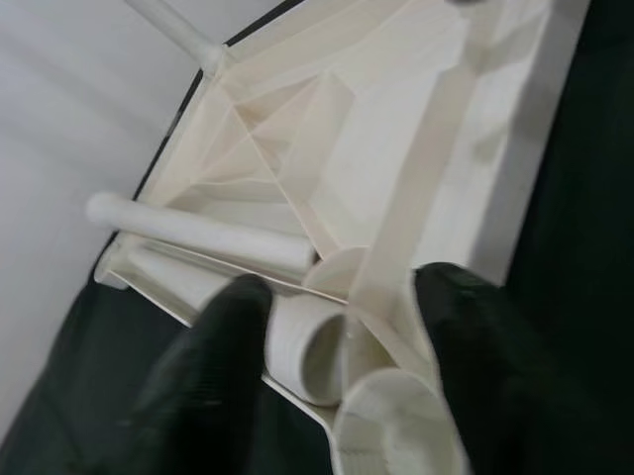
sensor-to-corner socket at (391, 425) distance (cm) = 14
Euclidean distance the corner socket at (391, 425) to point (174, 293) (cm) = 19
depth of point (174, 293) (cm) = 28
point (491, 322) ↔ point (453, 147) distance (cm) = 13
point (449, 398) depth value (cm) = 8
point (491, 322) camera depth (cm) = 7
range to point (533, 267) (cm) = 17
